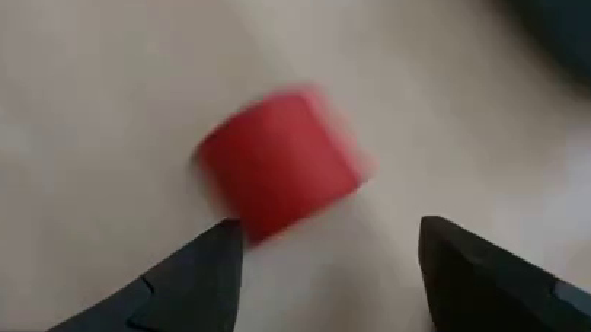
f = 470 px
**Question:** which one closer to camera, the point at (478,61) or the point at (421,316)? Reply in plain English.
**Answer:** The point at (421,316) is nearer the lens.

**Question:** Figure out whether the small red block at pixel (280,163) or the point at (369,185) is nearer the camera. Reply in plain English.
**Answer:** Closer: the small red block at pixel (280,163)

**Question:** Along the viewing direction, how far away is the point at (194,165)? Report lengths in millimetres. Roughly is fine. Reply in plain English.
**Answer:** It's roughly 124 mm from the lens.

**Question:** Depth to the point at (175,86), please. Report lengths in millimetres. Roughly is fine. Reply in plain English.
**Answer:** The camera is 130 mm from the point at (175,86).

**Question:** Work out how far the point at (261,115) is from the camera's viewpoint. Report lengths in millimetres. Roughly is fine. Reply in plain English.
**Answer:** Depth: 115 mm.

**Question:** Along the viewing direction, how far away is the point at (223,159)? Report lengths in millimetres. Roughly is fine. Reply in plain English.
**Answer:** 120 mm or so.

